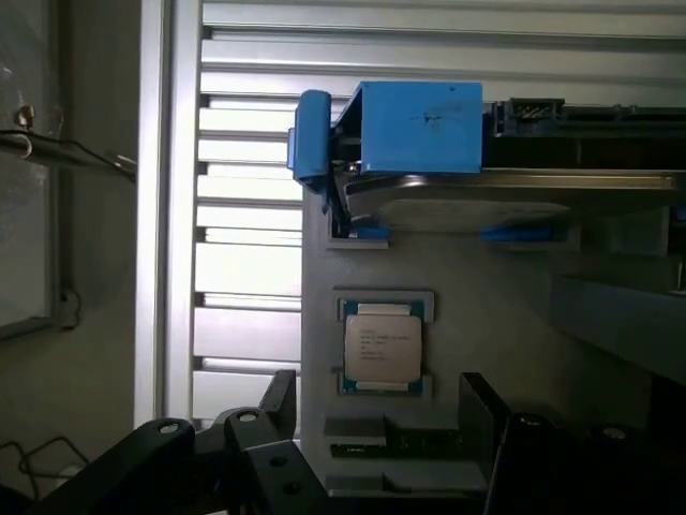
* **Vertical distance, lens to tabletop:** 9.8in
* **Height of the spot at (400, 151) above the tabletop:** 6.2in
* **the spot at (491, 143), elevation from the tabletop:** 6.0in
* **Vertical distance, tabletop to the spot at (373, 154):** 6.3in
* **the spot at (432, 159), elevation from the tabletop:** 6.2in
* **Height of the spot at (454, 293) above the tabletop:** 0.0in
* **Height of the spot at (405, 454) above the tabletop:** 0.8in
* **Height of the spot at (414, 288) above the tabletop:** 0.0in
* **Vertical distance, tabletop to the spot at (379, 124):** 6.2in
